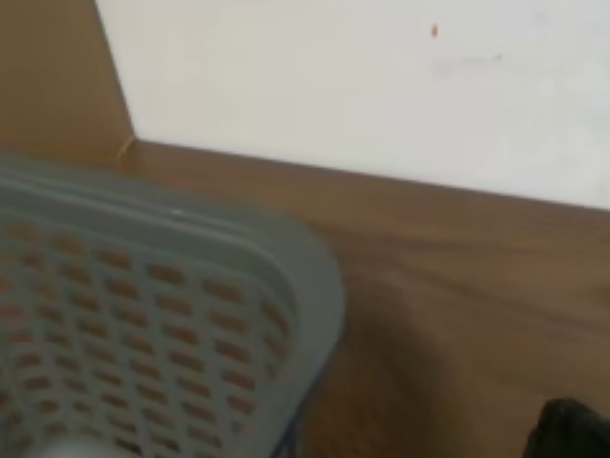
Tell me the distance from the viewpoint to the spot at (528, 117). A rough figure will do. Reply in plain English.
Maybe 744 mm.
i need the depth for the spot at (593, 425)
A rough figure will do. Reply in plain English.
Somewhere near 89 mm.
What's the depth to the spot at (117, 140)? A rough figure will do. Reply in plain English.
About 917 mm.
